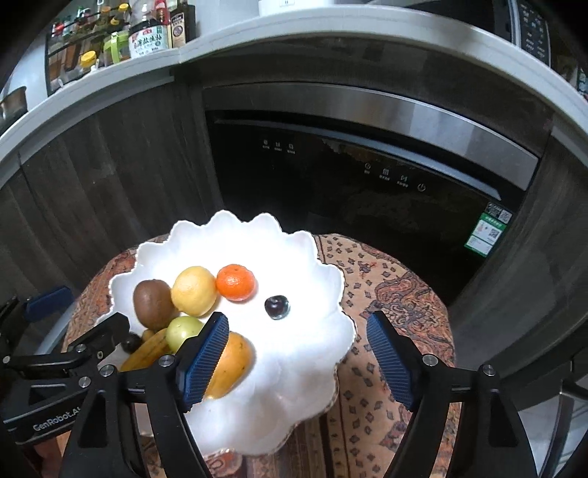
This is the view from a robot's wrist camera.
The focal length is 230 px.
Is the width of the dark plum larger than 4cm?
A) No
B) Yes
A
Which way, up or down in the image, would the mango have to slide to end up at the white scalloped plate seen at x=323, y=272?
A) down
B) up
B
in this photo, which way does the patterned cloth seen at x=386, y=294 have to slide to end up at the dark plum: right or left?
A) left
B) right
A
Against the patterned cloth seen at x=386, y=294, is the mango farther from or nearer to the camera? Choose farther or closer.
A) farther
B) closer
B
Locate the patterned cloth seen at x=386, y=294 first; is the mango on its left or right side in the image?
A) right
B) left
B
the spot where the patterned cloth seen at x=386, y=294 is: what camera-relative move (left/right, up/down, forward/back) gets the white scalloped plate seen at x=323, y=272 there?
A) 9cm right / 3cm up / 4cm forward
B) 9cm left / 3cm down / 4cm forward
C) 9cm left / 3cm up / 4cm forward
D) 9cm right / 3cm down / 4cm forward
D
